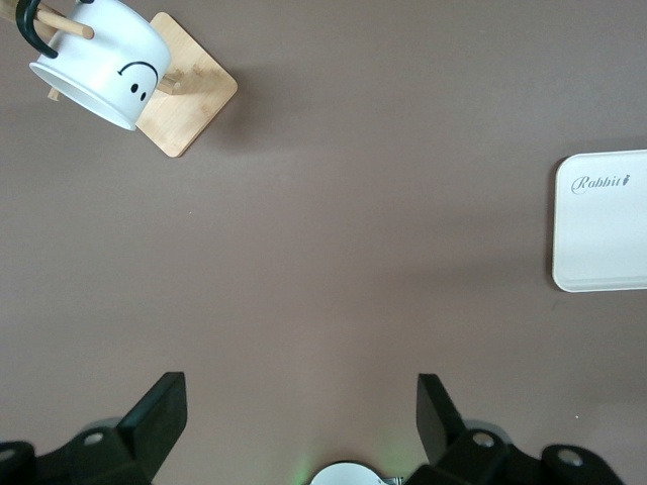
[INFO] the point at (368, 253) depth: 65 cm
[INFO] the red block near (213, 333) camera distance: not in this picture
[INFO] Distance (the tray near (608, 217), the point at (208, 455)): 80 cm
